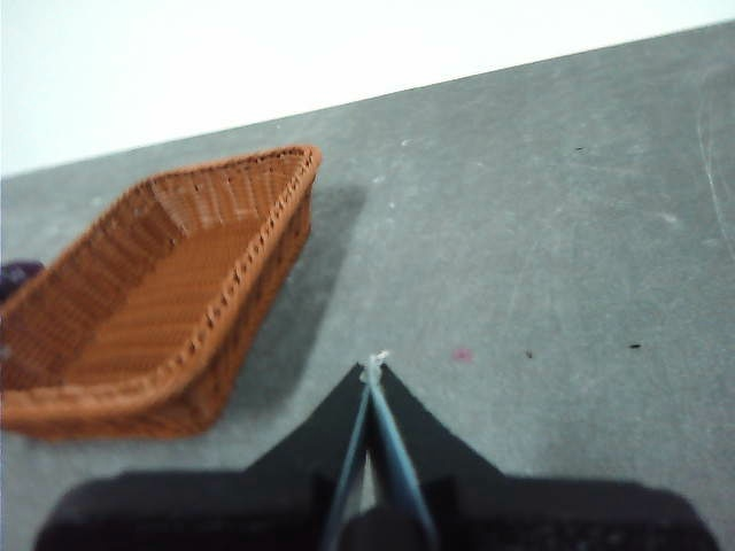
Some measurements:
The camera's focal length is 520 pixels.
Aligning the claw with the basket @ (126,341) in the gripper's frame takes 0.18 m to the left and 0.11 m down.
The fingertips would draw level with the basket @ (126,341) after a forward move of 0.22 m.
